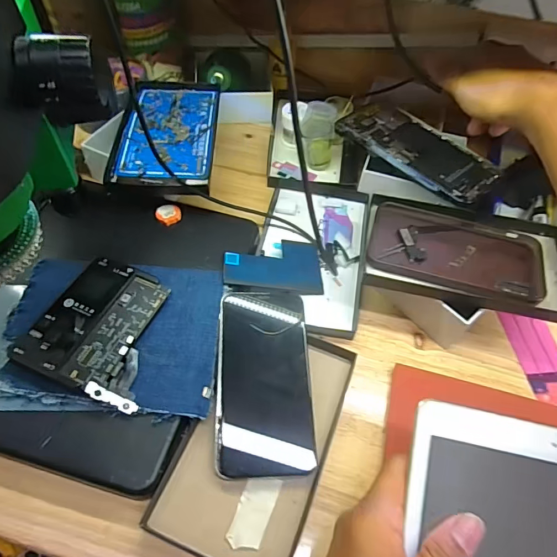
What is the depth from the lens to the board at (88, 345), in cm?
32.1
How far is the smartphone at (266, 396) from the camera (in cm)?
31.7
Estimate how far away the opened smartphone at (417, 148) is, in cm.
42.8
